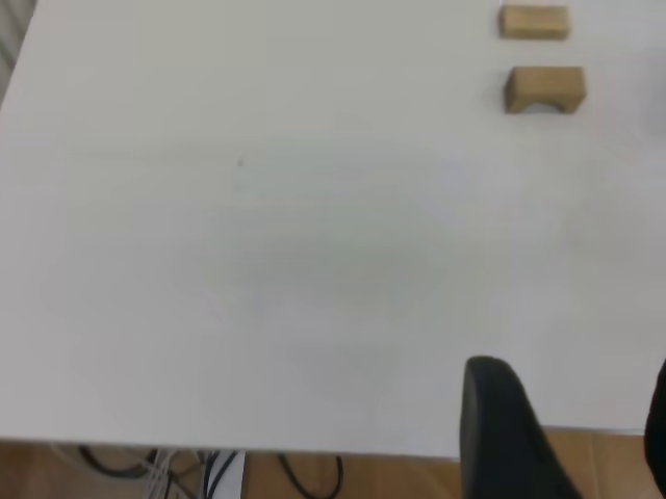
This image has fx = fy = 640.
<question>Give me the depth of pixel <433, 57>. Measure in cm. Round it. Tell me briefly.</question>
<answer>Measured from the camera, pixel <433, 57> is 58cm away.</answer>
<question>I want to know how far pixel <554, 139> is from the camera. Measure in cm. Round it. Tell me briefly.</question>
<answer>The distance between the lens and pixel <554, 139> is 55cm.</answer>
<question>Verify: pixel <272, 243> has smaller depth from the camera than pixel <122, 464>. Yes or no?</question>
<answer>Yes.</answer>
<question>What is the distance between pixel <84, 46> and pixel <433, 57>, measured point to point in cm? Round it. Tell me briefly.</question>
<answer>The distance separating pixel <84, 46> and pixel <433, 57> is roughly 32cm.</answer>
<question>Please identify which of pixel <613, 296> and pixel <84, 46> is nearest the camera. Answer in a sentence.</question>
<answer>In this photo, of pixel <613, 296> and pixel <84, 46>, the one closer to the camera is pixel <613, 296>.</answer>
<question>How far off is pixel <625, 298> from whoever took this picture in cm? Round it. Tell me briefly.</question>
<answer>The depth at pixel <625, 298> is 49cm.</answer>
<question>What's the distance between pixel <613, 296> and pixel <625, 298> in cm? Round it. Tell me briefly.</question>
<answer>From pixel <613, 296> to pixel <625, 298> it is 1cm.</answer>
